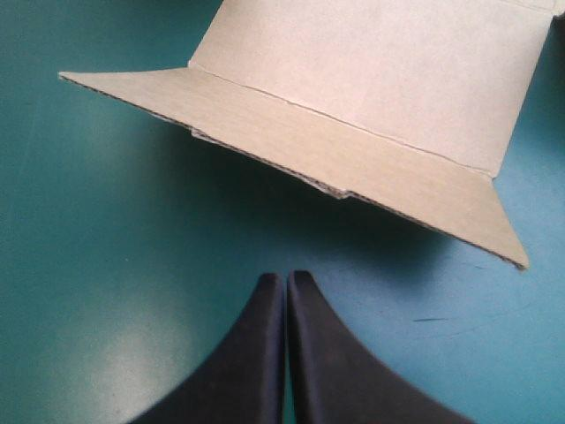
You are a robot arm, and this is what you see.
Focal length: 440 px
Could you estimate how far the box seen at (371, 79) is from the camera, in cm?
24.1 cm
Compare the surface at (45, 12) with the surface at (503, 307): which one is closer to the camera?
the surface at (503, 307)
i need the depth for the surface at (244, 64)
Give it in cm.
25.1 cm
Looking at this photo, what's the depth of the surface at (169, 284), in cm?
21.8 cm
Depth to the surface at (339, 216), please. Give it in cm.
22.1 cm
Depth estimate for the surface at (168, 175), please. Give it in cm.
23.6 cm
